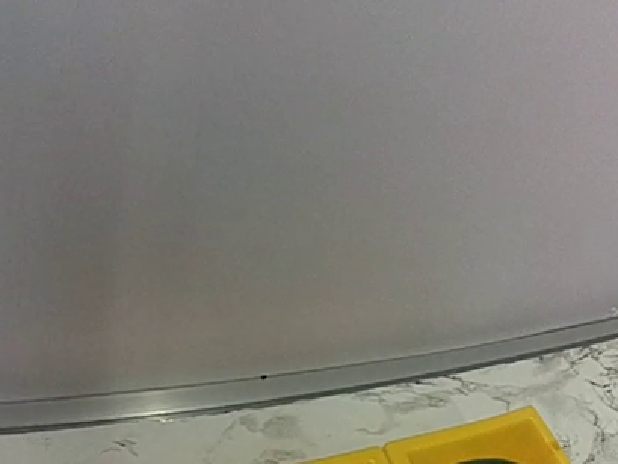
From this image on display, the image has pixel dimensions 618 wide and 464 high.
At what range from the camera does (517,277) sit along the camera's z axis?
421 mm

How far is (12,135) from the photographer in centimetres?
21.1

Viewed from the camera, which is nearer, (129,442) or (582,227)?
(129,442)

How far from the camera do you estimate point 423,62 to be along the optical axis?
26.0cm

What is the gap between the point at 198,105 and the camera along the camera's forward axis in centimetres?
23.7

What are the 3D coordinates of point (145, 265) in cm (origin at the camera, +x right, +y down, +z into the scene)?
(-9.4, 1.8, 28.5)

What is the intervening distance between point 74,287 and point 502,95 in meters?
0.279

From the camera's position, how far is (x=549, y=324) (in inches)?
19.77

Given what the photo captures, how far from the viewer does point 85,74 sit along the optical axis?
0.208m

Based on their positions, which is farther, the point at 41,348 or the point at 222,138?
the point at 41,348

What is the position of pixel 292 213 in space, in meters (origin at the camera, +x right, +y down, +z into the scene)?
(-0.010, -0.010, 0.296)

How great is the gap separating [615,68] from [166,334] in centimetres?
35.9

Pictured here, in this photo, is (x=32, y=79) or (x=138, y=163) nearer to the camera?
(x=32, y=79)

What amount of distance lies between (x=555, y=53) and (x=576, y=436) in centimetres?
32.3

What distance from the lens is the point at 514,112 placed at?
0.301 metres

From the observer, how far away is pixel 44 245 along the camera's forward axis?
0.829 ft

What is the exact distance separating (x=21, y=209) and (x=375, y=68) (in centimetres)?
19.5

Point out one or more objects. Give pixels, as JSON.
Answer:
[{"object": "thin cable", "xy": [493, 463]}]
